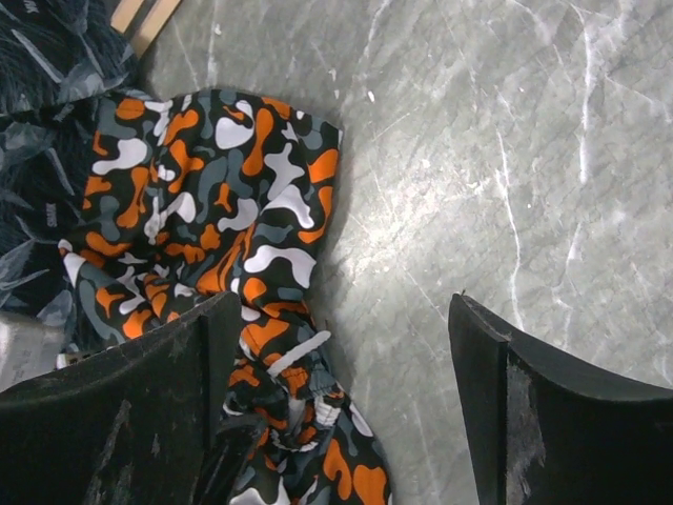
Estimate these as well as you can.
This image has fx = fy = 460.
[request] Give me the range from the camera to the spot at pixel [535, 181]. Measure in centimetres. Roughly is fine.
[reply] 26 centimetres.
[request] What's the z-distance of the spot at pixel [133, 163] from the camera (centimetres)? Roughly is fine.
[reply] 48 centimetres.
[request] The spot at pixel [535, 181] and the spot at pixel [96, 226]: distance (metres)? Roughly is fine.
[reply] 0.41 metres.
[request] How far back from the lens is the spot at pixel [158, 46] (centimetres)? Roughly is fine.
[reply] 48 centimetres.
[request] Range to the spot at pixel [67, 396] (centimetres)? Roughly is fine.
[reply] 7 centimetres.
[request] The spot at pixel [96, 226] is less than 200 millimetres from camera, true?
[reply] No.
